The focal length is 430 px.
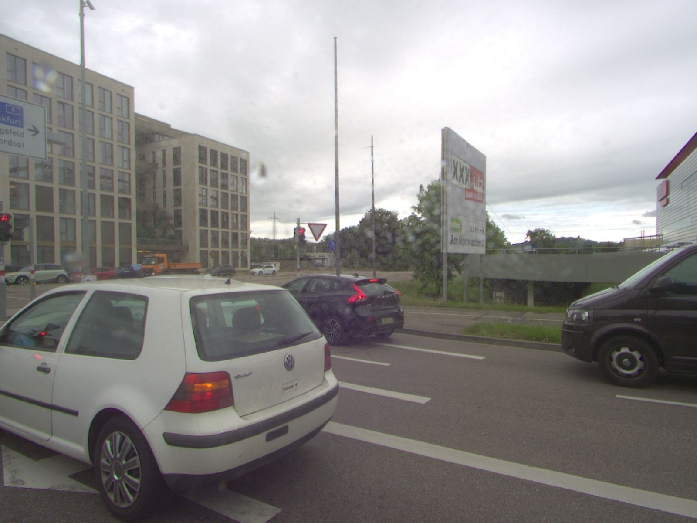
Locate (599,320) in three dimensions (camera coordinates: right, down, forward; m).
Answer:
(3.49, 0.79, 6.06)

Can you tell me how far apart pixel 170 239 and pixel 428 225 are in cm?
5535

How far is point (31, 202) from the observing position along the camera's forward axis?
49869mm

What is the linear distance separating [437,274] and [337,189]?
14.3 meters

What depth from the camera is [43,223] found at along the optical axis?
168ft

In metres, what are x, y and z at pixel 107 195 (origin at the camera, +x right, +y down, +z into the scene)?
(-33.56, -8.80, 58.63)

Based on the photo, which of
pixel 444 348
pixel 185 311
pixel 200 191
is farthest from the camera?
pixel 200 191

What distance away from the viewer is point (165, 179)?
77.0 m

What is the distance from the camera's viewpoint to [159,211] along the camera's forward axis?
77.3 m

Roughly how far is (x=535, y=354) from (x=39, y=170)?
60.8 metres

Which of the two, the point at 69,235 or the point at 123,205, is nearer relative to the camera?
the point at 69,235

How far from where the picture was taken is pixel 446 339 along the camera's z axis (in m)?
9.79

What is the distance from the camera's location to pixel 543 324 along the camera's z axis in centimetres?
1091

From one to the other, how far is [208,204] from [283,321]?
252 ft

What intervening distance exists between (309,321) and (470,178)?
15175 mm

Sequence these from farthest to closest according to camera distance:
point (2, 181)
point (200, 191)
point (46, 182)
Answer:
point (200, 191), point (46, 182), point (2, 181)

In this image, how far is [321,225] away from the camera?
17751 millimetres

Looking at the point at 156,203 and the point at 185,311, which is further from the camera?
the point at 156,203

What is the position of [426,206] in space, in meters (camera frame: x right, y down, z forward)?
(5.47, -3.74, 30.49)

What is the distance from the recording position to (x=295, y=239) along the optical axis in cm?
1805

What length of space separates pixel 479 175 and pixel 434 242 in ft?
38.2

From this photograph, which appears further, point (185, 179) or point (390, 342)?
point (185, 179)

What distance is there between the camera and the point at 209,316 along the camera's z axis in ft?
9.04
